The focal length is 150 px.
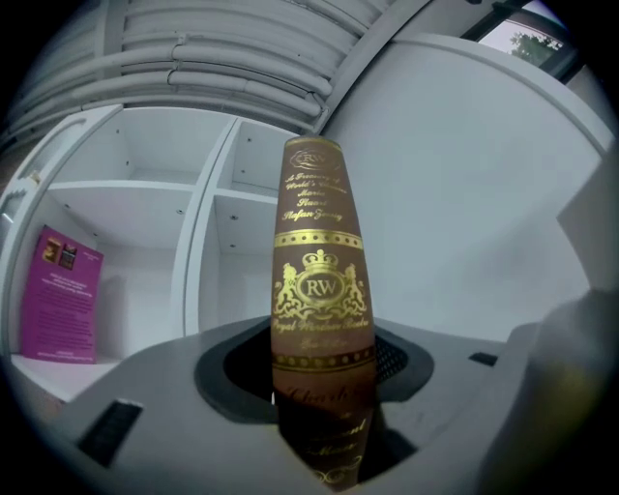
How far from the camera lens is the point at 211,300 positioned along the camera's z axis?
220 mm

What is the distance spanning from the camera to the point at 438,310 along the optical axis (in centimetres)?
36.4

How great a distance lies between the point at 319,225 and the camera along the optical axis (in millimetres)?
76

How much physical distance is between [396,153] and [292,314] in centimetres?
73.6

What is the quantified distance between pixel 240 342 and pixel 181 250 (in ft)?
0.52

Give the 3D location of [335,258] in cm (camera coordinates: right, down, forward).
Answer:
(1.1, 0.6, 7.1)

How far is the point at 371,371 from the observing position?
6.2 centimetres

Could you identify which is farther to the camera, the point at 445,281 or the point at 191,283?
the point at 445,281

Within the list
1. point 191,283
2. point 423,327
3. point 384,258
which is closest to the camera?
point 191,283

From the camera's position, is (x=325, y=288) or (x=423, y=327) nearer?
(x=325, y=288)

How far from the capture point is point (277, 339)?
0.214 ft

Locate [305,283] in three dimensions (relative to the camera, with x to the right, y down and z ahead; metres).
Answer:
(-0.003, 0.018, 0.066)

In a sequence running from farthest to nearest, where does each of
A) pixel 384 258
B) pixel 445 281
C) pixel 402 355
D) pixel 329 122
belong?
pixel 329 122, pixel 384 258, pixel 445 281, pixel 402 355

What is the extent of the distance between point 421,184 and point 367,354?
0.60 meters

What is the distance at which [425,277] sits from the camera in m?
0.42

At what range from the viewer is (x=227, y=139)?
0.25 meters

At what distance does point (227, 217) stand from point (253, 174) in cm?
33.2

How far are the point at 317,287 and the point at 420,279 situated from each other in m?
0.54

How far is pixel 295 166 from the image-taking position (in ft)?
0.31

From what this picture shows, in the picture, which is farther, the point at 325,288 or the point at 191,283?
the point at 191,283

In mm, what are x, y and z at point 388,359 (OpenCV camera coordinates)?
(41, 61, 61)

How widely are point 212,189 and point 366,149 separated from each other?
78.3 centimetres

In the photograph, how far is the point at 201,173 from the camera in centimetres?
19.8
